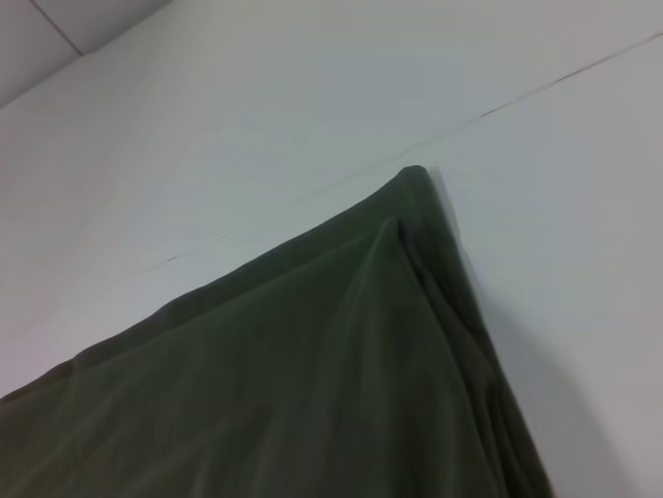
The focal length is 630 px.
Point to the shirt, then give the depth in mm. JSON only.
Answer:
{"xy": [310, 372], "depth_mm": 307}

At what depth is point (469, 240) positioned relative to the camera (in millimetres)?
319

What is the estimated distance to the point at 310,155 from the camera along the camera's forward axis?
1.488 ft

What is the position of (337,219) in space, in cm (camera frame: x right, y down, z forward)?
(0.0, -2.0, 38.2)

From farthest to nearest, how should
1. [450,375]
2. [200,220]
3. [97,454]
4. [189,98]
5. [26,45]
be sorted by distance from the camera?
[26,45] → [189,98] → [200,220] → [97,454] → [450,375]

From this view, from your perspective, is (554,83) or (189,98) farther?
(189,98)

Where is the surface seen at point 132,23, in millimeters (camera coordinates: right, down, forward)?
(-304, -339, 940)

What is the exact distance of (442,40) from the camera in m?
0.460

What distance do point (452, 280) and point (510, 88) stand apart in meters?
0.145

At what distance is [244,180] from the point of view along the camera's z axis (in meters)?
0.481

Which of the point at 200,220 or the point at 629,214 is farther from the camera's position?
the point at 200,220

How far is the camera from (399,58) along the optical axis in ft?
1.561

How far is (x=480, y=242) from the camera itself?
0.315m

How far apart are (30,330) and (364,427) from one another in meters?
0.346

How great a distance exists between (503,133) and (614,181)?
7.9 centimetres

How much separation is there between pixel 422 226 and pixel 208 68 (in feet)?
1.390

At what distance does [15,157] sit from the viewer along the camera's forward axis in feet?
2.767

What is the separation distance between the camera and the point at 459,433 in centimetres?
24.6
